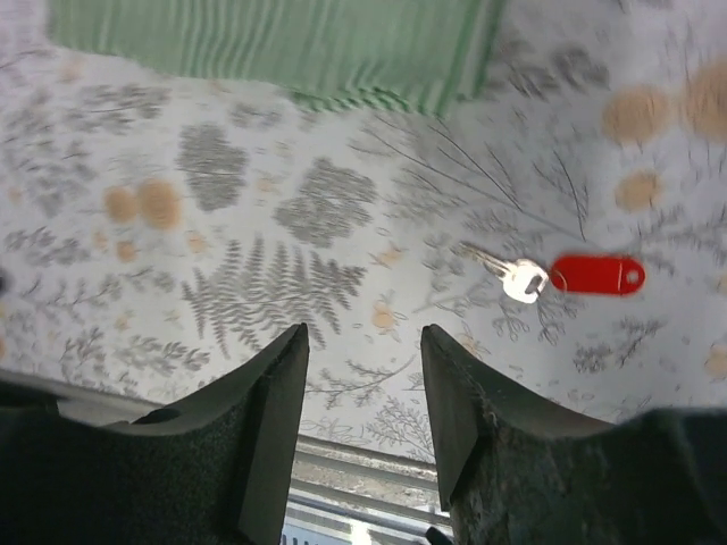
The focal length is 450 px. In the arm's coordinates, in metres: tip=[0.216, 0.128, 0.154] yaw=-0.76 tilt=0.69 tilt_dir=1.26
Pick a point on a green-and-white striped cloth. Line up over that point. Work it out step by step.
Green-and-white striped cloth: at (404, 56)
Where the gripper would land: (444, 253)
Gap right in the image ≈ -0.021 m
Gap up in the image ≈ 0.111 m
Image right, in the arm's axes = (cos(yaw), sin(yaw)) = (cos(-0.76), sin(-0.76)) = (0.725, -0.689)
Image up, in the arm's axes = (-sin(yaw), cos(yaw)) = (0.689, 0.725)
Move = gap right × image right + gap up × image up = -0.021 × (0.725, -0.689) + 0.111 × (0.689, 0.725) = (0.061, 0.095) m
Goal = tip + move = (0.216, 0.128) + (0.061, 0.095) = (0.277, 0.223) m
Distance to move = √(0.061² + 0.095²) = 0.113 m
Lined up before the move (within 0.02 m)? 0.113 ≥ 0.02, so no
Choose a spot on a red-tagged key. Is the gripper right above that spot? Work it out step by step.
Red-tagged key: at (602, 275)
Where the gripper would land: (444, 253)
Gap right in the image ≈ 0.090 m
Gap up in the image ≈ -0.006 m
Image right, in the arm's axes = (cos(yaw), sin(yaw)) = (cos(-0.76), sin(-0.76)) = (0.725, -0.689)
Image up, in the arm's axes = (-sin(yaw), cos(yaw)) = (0.689, 0.725)
Move = gap right × image right + gap up × image up = 0.090 × (0.725, -0.689) + (-0.006) × (0.689, 0.725) = (0.061, -0.066) m
Goal = tip + move = (0.216, 0.128) + (0.061, -0.066) = (0.277, 0.062) m
Distance to move = √(0.061² + (-0.066)²) = 0.090 m
Lined up (within 0.02 m)? 0.090 ≥ 0.02, so no
